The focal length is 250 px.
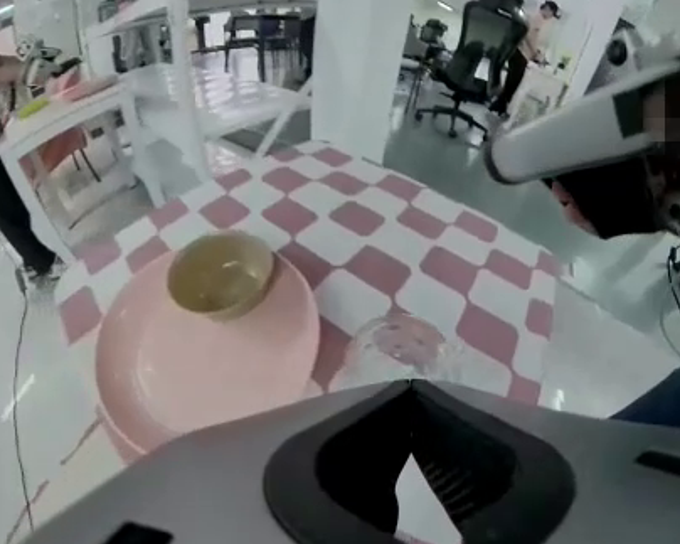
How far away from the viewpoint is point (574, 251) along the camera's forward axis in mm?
1074

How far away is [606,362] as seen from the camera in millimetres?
656

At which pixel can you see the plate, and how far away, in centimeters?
(199, 352), 27.3 centimeters

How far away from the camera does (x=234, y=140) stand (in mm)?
1648

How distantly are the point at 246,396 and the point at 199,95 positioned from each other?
1337 millimetres

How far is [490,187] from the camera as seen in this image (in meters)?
1.401

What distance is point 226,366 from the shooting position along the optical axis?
0.866 feet

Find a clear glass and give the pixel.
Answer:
(398,344)

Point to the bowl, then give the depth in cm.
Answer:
(221, 275), 32.6 cm

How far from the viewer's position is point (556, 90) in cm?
160.0

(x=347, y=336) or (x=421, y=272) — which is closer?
(x=347, y=336)

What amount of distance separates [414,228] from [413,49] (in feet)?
7.124

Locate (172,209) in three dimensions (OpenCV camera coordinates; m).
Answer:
(-0.299, -0.104, 0.424)

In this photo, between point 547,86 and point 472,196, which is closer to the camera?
point 472,196

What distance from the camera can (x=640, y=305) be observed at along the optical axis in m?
0.818

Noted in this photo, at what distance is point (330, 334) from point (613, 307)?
4.947 ft

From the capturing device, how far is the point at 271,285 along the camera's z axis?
0.318 metres

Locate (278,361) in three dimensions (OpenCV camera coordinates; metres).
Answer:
(-0.066, 0.093, 0.266)

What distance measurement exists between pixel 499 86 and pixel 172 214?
2.239 m

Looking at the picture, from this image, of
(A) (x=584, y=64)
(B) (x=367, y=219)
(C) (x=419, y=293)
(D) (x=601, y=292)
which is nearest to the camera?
(C) (x=419, y=293)
